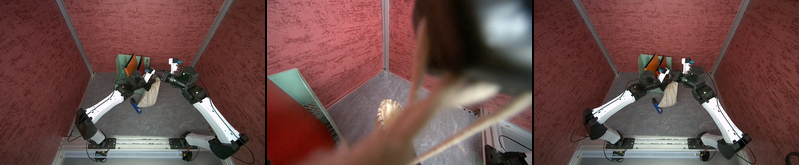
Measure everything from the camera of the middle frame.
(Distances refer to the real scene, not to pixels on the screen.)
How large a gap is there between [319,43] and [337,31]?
0.089 meters

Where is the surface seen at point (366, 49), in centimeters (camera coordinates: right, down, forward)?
(-20.2, -19.6, 59.8)

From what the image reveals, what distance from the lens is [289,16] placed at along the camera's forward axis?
0.931 ft

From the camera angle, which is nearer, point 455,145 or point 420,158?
point 420,158

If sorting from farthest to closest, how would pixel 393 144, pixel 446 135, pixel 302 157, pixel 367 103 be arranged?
pixel 367 103 → pixel 446 135 → pixel 302 157 → pixel 393 144

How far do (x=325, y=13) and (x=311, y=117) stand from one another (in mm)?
364

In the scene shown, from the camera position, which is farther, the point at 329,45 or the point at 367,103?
the point at 367,103

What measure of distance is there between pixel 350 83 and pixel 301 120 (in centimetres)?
35.2

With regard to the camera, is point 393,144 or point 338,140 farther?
point 338,140

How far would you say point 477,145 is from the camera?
0.424 m

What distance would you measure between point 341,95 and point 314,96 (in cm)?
31.4

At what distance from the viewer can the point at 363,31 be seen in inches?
20.63

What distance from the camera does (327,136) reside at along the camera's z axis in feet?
1.143

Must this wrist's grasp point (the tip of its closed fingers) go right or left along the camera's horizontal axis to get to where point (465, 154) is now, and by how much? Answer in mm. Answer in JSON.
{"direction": "right", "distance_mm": 287}

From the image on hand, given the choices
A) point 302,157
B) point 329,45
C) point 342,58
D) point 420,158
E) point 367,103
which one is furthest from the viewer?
point 367,103

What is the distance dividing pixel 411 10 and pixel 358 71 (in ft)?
1.522

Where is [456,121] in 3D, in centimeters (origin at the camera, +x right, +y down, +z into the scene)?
(31.6, 20.1, 50.5)

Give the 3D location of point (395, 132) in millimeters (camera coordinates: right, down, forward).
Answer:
(-3, 41, 81)

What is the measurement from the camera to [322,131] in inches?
12.92

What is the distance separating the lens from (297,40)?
12.54 inches

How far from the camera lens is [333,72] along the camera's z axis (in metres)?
0.470

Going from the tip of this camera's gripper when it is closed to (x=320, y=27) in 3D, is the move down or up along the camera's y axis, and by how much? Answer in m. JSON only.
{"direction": "up", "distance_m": 0.246}

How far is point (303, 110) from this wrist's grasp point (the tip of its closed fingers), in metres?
0.379

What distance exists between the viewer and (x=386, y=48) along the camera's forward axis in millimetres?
728

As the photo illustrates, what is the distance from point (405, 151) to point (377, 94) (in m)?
0.545

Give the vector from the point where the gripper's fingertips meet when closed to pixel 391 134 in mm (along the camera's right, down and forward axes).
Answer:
(-6, -7, -14)

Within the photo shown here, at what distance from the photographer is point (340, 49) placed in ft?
1.491
